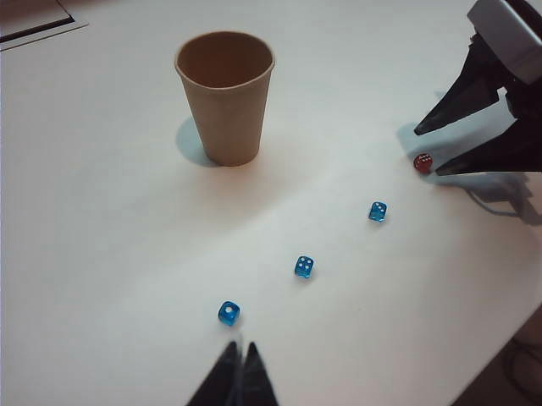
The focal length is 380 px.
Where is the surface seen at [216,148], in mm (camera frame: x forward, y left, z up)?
(330, 53, 48)

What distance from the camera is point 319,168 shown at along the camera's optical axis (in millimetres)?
351

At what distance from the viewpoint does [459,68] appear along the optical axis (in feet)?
1.505

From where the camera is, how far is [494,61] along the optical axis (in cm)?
30.8

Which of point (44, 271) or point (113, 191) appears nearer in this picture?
point (44, 271)

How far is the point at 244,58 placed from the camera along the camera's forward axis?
32.0 centimetres

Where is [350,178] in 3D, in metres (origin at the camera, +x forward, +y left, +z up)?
(0.346, -0.065, 0.023)

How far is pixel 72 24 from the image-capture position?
47.1cm

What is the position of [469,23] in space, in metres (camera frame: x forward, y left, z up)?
(0.524, -0.260, 0.246)

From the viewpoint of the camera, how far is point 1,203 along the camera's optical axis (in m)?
0.311

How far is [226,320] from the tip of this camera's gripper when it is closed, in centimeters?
16.7

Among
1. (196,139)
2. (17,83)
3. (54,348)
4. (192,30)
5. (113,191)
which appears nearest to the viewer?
(54,348)

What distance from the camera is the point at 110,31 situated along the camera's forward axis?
1.528 feet

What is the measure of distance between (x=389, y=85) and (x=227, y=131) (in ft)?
0.722

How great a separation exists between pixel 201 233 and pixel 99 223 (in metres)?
0.080

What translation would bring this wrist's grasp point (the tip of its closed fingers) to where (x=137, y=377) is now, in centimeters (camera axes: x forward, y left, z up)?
(14.4, 7.8, -7.0)

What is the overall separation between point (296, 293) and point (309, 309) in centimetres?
1.5

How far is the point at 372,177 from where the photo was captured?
0.348 metres

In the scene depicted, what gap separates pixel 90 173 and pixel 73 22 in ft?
0.846

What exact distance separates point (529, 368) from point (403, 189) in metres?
0.159

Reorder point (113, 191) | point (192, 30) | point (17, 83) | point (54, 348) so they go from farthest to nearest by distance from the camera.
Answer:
point (192, 30) > point (17, 83) > point (113, 191) > point (54, 348)

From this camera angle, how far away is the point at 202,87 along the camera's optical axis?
0.268 metres

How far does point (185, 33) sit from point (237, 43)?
19.5 centimetres

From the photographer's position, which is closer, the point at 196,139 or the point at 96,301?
the point at 96,301

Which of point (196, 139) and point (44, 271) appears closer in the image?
point (44, 271)

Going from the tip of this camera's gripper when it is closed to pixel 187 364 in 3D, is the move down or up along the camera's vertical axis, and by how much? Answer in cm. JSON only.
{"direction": "down", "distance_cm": 6.4}

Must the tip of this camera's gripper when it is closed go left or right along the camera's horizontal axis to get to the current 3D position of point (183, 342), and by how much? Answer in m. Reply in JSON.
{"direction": "left", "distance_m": 0.053}
